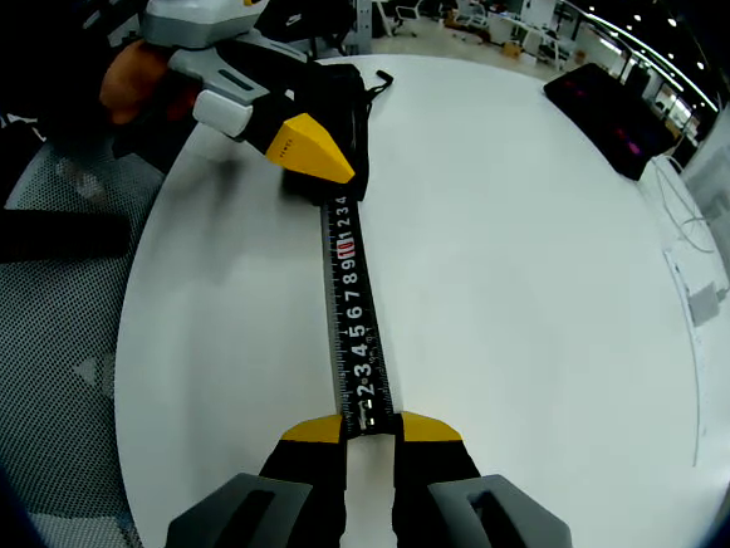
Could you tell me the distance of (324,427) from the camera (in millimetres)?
88

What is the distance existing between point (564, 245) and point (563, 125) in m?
0.240

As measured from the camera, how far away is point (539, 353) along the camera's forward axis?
0.434 feet

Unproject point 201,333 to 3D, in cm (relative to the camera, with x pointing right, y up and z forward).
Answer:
(-10.6, -3.8, 14.7)

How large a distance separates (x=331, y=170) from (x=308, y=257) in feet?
0.186

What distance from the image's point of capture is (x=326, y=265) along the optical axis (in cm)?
15.8

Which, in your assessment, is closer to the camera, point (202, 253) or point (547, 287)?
point (547, 287)

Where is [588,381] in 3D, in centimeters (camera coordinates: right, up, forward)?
(15.0, -7.0, 12.1)

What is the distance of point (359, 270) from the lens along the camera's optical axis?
0.460 ft

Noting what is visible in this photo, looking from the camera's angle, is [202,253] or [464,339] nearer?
[464,339]

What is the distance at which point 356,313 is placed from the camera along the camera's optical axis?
0.411 feet

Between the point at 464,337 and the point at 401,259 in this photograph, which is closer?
the point at 464,337

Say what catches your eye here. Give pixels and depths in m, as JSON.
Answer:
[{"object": "blade", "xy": [357, 316], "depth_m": 0.125}]

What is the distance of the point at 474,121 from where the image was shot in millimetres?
231

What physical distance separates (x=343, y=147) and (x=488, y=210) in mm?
112

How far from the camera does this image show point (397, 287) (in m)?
0.156

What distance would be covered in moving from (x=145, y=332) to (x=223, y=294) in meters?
0.078

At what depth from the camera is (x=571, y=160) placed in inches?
8.45
